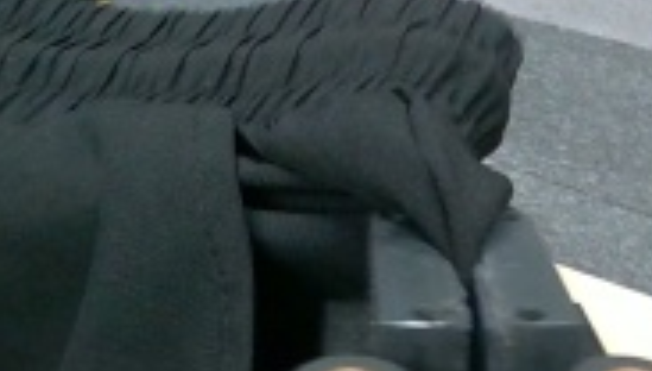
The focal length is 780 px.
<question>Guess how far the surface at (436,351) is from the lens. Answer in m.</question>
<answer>~0.081 m.</answer>
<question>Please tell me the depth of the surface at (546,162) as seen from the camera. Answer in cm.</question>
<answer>~111.5 cm.</answer>
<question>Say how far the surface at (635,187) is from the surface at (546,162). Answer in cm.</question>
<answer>~13.0 cm.</answer>
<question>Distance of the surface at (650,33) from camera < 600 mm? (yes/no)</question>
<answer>No.</answer>
